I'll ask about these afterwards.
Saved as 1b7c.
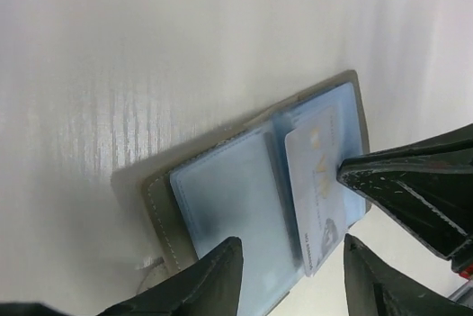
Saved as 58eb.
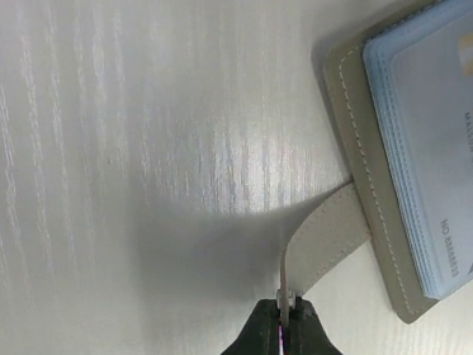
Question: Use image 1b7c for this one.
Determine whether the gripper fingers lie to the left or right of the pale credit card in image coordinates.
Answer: left

